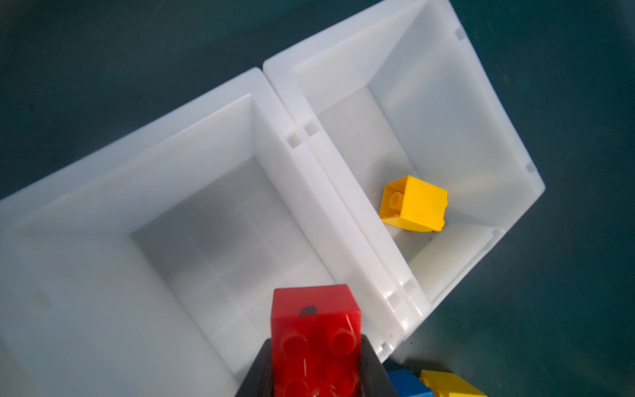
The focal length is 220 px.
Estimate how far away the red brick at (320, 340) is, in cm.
7.2
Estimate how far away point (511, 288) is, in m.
0.231
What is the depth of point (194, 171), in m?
0.133
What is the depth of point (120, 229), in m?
0.135
